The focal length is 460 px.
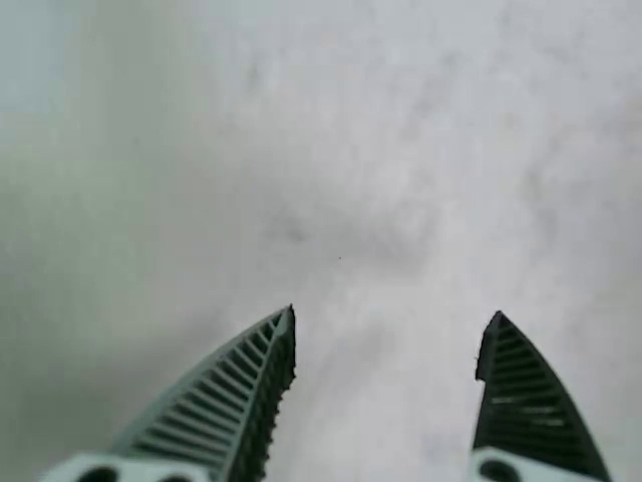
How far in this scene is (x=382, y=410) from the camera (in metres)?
0.14

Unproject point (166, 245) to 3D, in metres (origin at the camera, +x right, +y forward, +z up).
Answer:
(-0.046, 0.145, -0.003)

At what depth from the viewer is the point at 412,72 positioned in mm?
134

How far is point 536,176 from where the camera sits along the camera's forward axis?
134mm

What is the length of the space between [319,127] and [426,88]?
0.109 feet

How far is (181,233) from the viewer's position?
144mm

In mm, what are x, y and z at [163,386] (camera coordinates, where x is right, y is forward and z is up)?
(-48, 149, -49)

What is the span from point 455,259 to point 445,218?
1.3 centimetres

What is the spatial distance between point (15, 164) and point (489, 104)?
0.15m

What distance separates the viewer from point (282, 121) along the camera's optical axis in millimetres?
138

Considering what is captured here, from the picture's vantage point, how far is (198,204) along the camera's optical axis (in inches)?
5.62

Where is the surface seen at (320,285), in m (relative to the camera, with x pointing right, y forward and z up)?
(0.003, 0.142, -0.016)

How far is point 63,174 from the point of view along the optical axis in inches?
5.72

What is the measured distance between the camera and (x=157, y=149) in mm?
142

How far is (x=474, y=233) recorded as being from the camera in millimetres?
137

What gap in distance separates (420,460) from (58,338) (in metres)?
0.12

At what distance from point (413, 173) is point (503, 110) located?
0.100ft

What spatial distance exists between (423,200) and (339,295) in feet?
0.13
